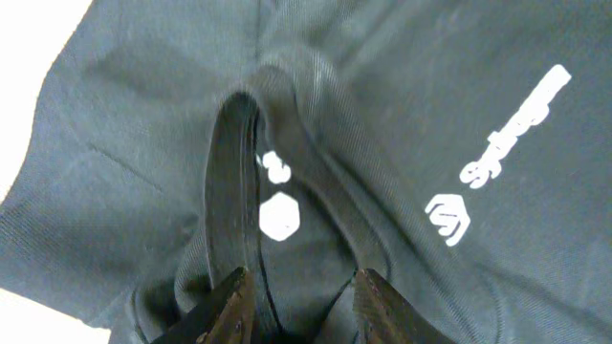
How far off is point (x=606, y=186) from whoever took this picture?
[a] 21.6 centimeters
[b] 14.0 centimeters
b
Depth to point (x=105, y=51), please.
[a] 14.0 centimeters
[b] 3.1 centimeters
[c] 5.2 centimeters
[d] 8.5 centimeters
a
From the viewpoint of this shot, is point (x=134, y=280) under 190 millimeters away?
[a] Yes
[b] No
a
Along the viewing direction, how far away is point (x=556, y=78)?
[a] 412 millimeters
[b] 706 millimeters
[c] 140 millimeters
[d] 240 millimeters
c
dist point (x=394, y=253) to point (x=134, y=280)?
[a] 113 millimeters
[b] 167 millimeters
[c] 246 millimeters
a
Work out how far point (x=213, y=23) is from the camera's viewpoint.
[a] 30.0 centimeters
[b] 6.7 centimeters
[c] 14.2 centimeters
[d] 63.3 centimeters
c
